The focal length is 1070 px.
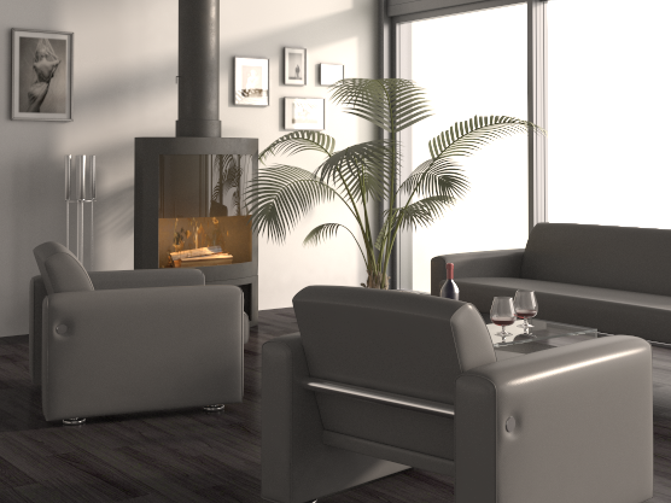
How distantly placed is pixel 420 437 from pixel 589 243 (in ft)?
10.5

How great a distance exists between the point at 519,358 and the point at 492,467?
33cm

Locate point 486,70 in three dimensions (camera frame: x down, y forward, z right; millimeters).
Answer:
(-1547, 9019, 1297)

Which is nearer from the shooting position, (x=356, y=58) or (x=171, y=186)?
(x=171, y=186)

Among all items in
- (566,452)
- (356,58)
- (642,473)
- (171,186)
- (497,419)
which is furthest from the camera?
(356,58)

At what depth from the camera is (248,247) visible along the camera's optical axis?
23.9ft

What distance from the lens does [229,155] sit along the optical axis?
22.6ft

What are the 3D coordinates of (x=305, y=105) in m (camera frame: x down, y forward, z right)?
(-1.09, 8.00, -0.22)

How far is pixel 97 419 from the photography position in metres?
4.73

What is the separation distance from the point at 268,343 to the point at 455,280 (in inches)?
108

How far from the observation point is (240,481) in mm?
3801

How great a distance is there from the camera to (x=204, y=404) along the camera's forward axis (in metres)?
4.78

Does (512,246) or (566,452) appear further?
(512,246)

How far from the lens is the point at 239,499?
3608 millimetres

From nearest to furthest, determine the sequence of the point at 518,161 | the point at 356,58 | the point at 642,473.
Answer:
the point at 642,473 → the point at 356,58 → the point at 518,161

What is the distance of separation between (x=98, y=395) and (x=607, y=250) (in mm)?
2885

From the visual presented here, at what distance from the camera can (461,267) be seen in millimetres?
6206

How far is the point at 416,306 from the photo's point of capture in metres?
3.00

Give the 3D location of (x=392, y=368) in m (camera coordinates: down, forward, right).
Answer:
(0.33, 3.14, 0.17)

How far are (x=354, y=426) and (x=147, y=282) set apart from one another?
2.34m

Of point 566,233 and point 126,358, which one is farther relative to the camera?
point 566,233

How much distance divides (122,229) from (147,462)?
343 centimetres

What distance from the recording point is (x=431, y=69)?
8.67 metres
